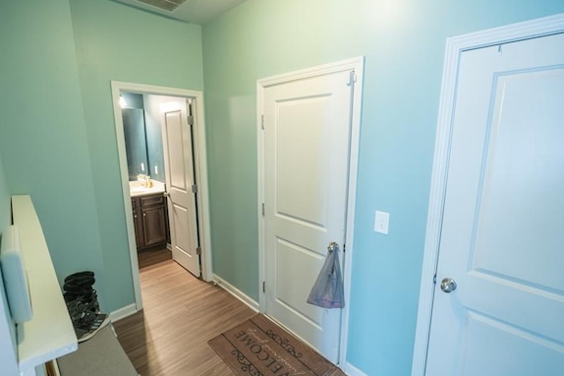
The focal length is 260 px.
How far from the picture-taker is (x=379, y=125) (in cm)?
147

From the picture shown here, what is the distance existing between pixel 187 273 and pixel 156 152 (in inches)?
72.9

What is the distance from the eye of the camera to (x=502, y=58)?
3.58ft

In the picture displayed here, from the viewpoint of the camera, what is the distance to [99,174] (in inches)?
85.7

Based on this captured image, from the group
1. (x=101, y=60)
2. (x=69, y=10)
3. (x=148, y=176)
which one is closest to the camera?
(x=69, y=10)

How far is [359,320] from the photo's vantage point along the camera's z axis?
174 centimetres

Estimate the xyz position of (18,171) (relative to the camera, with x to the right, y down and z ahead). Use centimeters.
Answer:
(-167, -10, 163)

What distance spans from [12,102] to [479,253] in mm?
2703

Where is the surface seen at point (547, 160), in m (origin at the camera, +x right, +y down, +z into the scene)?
(1.03, -0.11, 1.04)

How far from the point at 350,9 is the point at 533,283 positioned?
5.26 ft

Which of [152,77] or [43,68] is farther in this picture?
[152,77]

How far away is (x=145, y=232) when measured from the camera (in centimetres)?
362

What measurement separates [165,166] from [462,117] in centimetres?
308

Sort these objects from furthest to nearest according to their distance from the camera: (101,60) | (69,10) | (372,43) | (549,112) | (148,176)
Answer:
(148,176)
(101,60)
(69,10)
(372,43)
(549,112)

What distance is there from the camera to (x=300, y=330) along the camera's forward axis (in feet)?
7.07

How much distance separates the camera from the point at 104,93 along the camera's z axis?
2112mm

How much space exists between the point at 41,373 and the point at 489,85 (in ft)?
6.30

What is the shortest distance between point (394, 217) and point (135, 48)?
7.98 ft

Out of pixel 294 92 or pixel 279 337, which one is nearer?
pixel 294 92

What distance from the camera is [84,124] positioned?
183 centimetres

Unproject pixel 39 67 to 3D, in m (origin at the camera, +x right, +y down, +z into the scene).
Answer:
(-1.54, -0.77, 1.63)

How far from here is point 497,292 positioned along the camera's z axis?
121 cm

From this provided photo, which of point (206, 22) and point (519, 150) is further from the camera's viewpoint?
point (206, 22)
